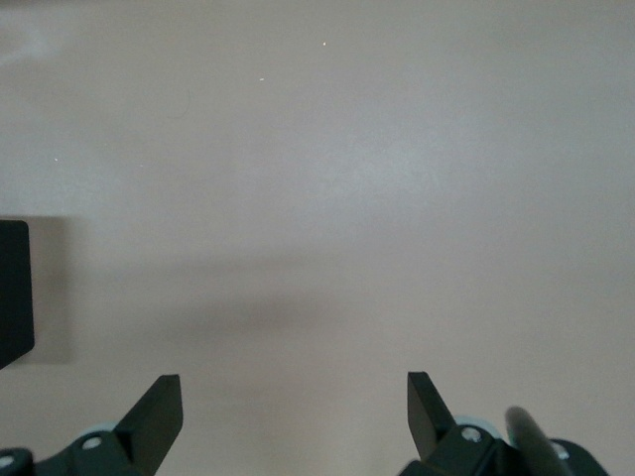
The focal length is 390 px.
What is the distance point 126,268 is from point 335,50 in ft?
1.628

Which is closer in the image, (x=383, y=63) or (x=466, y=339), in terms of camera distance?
(x=383, y=63)

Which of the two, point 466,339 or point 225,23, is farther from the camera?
point 466,339

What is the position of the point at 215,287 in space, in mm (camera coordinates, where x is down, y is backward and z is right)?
(80, -643, -175)

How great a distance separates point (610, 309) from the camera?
2.096 ft

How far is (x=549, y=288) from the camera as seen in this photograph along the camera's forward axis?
637 mm

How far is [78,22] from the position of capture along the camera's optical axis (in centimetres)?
60.7

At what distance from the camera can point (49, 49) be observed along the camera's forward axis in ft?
2.005

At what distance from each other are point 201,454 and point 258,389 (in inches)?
6.26

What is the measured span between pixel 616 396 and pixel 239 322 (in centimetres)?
65.7

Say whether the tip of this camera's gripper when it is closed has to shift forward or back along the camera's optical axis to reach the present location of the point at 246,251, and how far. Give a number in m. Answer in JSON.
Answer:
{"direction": "forward", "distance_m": 0.473}

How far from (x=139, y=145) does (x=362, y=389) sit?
0.552 m

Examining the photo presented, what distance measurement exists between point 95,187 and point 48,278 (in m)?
0.177

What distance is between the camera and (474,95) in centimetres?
61.0

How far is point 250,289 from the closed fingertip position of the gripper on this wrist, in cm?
49.0

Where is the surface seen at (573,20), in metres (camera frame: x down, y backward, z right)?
(-0.344, -0.597, 0.398)

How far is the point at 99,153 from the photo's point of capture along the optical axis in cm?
62.5

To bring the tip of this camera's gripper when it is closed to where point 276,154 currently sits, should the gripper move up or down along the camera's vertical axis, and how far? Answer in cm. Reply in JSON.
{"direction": "up", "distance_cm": 19.8}

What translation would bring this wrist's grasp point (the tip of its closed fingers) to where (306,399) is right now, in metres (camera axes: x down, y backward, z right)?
(0.215, -0.495, -0.013)

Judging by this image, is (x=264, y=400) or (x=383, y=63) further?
(x=264, y=400)

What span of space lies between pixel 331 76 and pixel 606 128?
44.9 cm

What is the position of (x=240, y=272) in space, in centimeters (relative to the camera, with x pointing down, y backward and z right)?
(5.4, -64.0, -13.2)

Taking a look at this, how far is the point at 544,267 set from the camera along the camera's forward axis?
24.95 inches

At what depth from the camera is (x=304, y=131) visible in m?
0.619

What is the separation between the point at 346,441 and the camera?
665 millimetres
